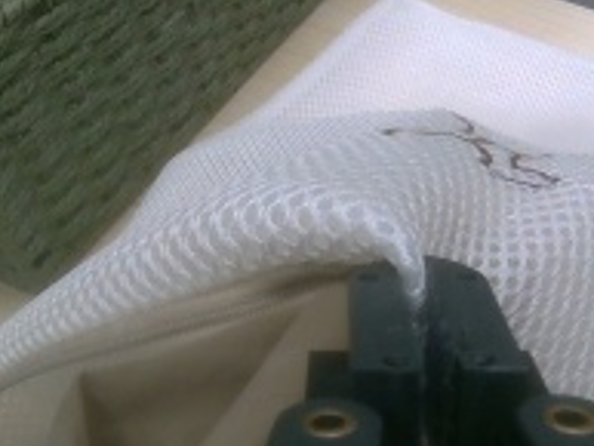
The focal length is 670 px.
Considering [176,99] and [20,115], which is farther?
[176,99]

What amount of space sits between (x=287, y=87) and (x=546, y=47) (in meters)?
0.166

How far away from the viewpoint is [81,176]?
0.313 metres

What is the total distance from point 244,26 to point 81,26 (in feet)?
0.411

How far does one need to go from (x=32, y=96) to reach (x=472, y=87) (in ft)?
0.799

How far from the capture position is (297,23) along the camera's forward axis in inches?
17.32

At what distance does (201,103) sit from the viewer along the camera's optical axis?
0.376 m

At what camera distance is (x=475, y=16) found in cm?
45.4

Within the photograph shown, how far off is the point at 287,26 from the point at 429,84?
9.9 cm

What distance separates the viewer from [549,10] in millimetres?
457

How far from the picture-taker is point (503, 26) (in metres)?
0.447

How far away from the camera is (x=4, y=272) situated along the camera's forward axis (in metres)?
0.309

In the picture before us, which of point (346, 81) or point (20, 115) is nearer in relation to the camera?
point (20, 115)

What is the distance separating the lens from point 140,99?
330 millimetres

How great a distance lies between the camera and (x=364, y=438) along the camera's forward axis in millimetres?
65

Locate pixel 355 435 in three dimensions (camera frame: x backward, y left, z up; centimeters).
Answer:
(-6.6, -0.6, -2.1)

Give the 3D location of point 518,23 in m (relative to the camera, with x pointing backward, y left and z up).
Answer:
(-0.448, -0.150, 0.134)

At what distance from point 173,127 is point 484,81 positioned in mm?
185

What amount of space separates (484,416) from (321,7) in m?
0.420

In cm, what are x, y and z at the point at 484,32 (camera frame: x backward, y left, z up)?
(-42.9, -12.1, 12.2)
